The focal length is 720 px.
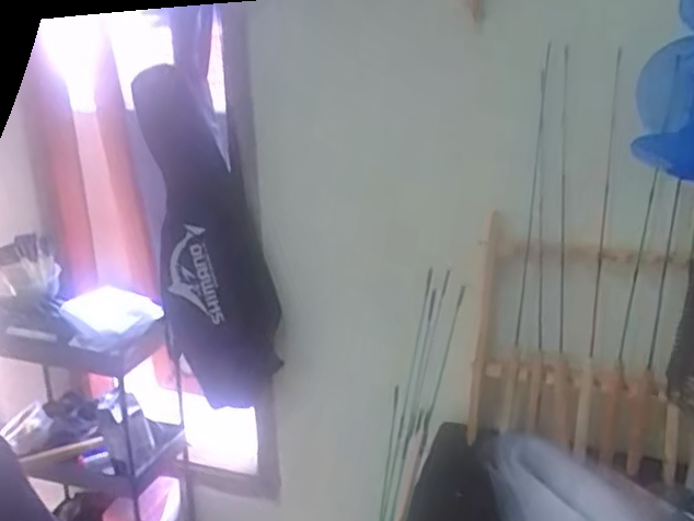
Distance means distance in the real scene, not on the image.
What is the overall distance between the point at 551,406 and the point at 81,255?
0.97 m

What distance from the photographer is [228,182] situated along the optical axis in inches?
49.87

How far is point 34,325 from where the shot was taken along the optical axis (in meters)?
1.27

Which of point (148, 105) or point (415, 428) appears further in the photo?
point (148, 105)

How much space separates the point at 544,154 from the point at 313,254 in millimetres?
911

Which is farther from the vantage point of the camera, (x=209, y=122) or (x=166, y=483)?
(x=166, y=483)

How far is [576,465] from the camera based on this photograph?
102.9 cm

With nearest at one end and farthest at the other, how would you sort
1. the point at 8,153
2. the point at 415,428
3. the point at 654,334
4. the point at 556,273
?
the point at 415,428
the point at 556,273
the point at 654,334
the point at 8,153

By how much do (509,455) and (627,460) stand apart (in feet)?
0.73

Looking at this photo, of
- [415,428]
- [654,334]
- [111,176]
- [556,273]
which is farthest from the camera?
[111,176]

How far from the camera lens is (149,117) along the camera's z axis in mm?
1275

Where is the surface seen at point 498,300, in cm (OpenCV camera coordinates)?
(23.3, 6.1, 111.4)

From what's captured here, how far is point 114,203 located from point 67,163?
16.5 centimetres

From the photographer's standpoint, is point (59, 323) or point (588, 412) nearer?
point (588, 412)

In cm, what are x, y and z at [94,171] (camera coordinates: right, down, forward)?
(-54.4, -19.2, 156.1)

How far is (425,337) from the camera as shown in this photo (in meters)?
0.56

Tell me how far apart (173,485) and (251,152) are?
0.66 metres

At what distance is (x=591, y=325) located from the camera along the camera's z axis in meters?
1.17

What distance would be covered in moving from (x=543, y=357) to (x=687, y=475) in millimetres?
270

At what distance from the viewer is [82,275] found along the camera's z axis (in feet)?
4.93

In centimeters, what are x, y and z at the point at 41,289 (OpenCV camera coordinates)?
(-55.9, 5.3, 132.5)

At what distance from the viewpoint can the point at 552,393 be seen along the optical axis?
1.14 metres

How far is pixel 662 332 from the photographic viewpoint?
120.5 cm
